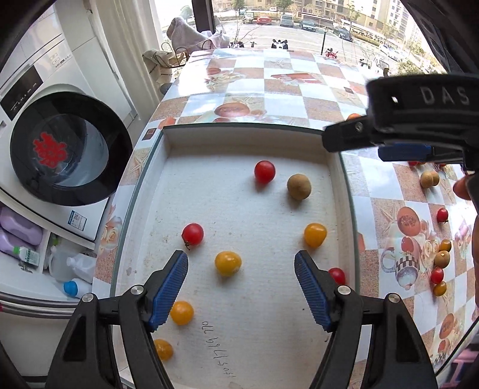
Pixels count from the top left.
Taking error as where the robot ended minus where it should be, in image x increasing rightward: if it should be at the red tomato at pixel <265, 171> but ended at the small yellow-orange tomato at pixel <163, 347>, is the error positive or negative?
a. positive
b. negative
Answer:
b.
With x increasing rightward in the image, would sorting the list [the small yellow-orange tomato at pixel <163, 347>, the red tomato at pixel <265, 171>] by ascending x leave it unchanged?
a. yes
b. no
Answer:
a.
